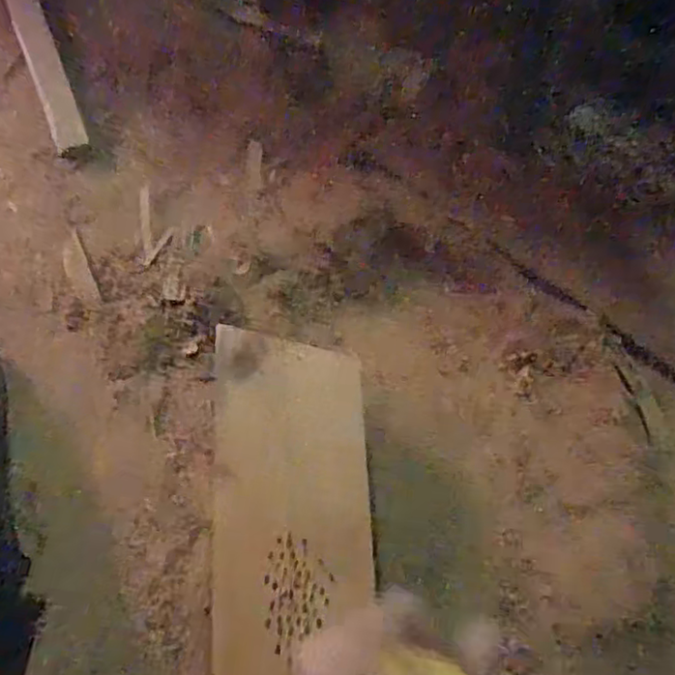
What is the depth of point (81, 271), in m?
0.697
